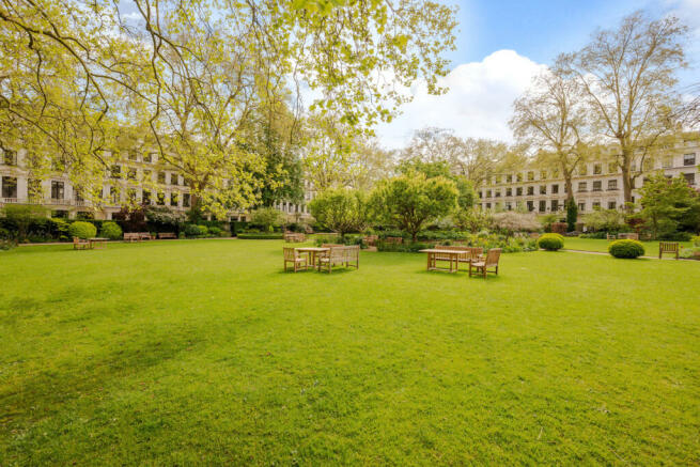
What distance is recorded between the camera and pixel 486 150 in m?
46.8

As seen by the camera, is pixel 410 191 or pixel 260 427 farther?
pixel 410 191

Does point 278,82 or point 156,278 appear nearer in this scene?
point 278,82

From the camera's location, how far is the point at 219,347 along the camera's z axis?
4816 mm

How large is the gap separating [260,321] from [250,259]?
401 inches

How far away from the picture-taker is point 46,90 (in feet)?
28.5

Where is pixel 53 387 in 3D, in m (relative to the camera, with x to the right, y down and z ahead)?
(-3.64, 1.89, 3.71)

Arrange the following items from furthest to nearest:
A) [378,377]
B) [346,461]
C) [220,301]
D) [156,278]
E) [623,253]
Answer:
[623,253] → [156,278] → [220,301] → [378,377] → [346,461]

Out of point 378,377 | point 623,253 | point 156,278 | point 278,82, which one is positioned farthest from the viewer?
point 623,253

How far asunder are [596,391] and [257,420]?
3907 millimetres

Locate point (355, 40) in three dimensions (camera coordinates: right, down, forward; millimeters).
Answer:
(87, -3134, 4879)

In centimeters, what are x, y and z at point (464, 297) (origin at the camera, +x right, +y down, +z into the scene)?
(298, 167, 784)

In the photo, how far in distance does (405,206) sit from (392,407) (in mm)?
15704

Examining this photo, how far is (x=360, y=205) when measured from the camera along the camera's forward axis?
22.3m

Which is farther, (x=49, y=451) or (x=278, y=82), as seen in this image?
(x=278, y=82)

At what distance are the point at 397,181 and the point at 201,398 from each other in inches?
622

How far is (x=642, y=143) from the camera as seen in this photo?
31828 mm

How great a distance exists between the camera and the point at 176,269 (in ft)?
39.3

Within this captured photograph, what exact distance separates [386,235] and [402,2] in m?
16.0

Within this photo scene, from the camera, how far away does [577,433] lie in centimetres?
289

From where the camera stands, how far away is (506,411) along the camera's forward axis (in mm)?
3197

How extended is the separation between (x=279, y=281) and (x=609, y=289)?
9953mm

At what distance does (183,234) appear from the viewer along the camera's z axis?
32969 mm
